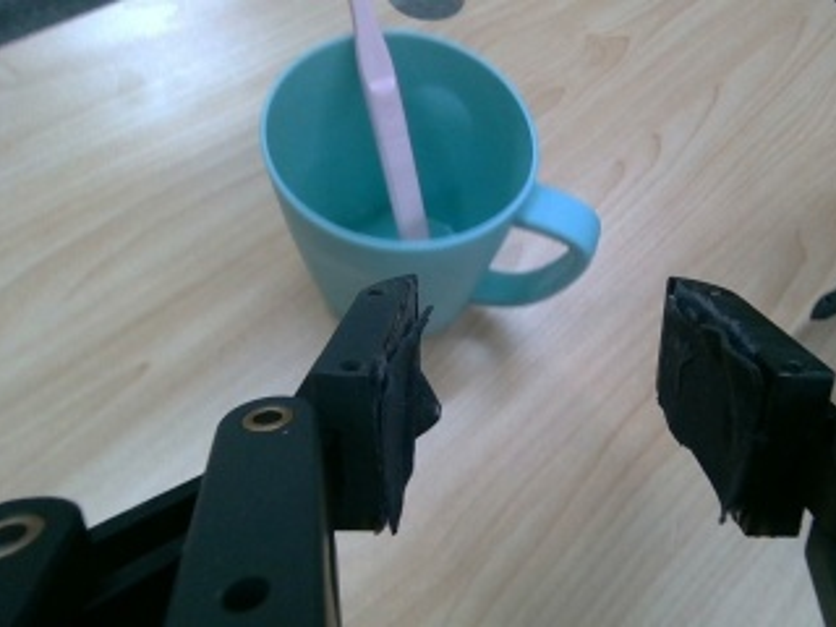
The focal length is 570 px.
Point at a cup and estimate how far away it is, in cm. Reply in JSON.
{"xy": [471, 131], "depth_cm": 22.5}
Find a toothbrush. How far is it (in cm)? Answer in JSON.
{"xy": [372, 53], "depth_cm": 18.6}
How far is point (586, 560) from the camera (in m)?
0.233
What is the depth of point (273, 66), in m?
0.314
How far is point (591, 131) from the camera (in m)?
0.332
